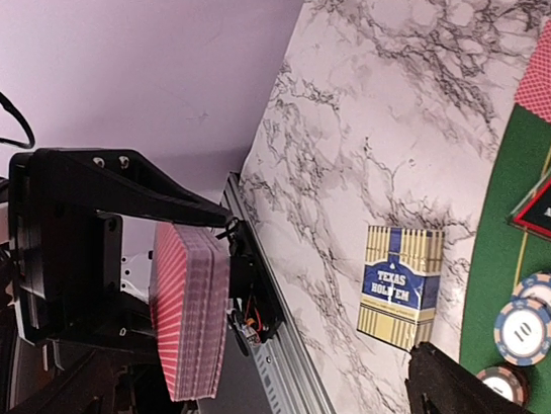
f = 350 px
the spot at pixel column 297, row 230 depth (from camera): 42 centimetres
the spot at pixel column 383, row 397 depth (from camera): 26 centimetres
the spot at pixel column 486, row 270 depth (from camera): 20 centimetres
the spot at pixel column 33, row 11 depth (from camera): 35 centimetres
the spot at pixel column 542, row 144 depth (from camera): 17 centimetres
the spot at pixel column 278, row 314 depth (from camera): 44 centimetres
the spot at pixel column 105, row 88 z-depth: 47 centimetres
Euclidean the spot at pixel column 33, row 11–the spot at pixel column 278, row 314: 54 centimetres
